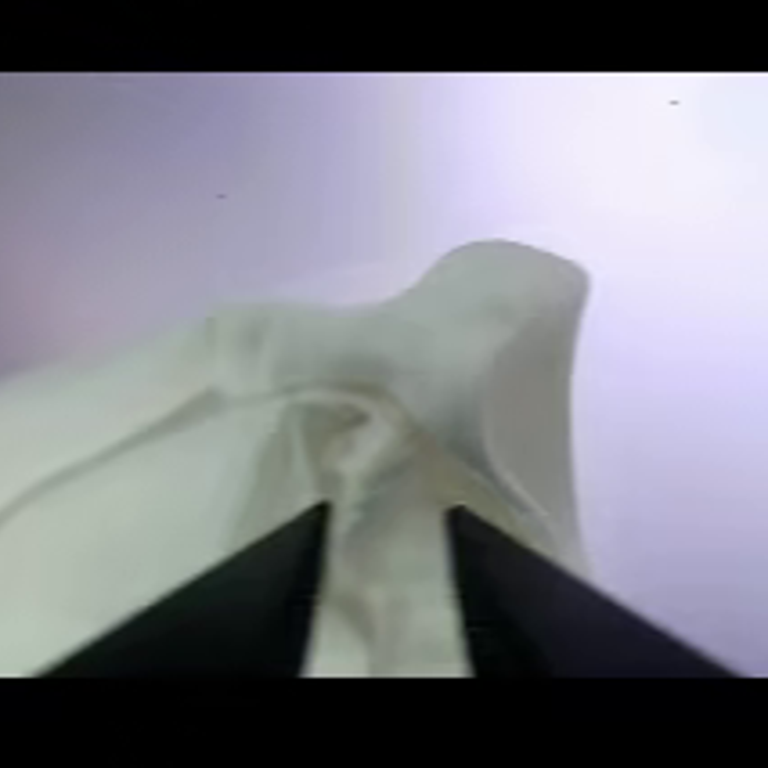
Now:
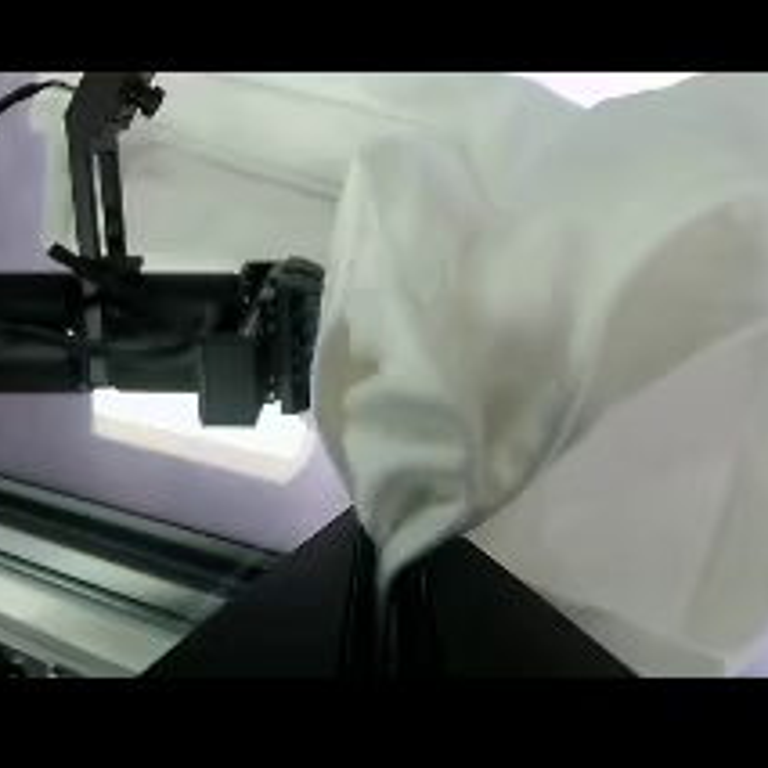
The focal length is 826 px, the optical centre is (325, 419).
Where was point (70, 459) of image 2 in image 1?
out of view
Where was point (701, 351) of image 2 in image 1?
out of view
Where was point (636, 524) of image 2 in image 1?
out of view
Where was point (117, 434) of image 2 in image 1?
out of view
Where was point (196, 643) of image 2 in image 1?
on the gripper
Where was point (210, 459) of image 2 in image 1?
out of view
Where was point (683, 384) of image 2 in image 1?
out of view
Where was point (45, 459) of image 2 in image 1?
out of view
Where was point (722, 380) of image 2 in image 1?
out of view
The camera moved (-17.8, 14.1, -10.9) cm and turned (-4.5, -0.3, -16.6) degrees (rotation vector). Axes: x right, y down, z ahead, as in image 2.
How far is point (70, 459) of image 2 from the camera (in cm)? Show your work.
In image 1: out of view, so can't triangulate
Depth: about 59.0 cm
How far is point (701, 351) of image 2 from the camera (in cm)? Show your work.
In image 1: out of view, so can't triangulate
Depth: about 35.4 cm
